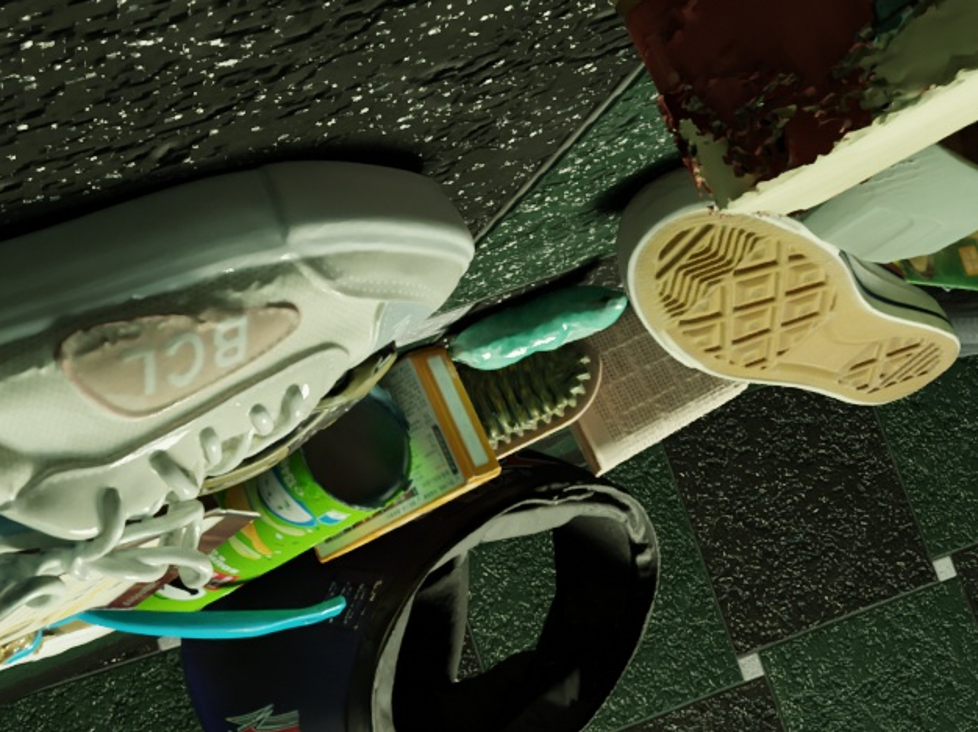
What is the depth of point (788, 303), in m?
0.620
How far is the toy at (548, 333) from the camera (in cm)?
73.3
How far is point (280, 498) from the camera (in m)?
0.753
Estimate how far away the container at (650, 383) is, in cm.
91.9
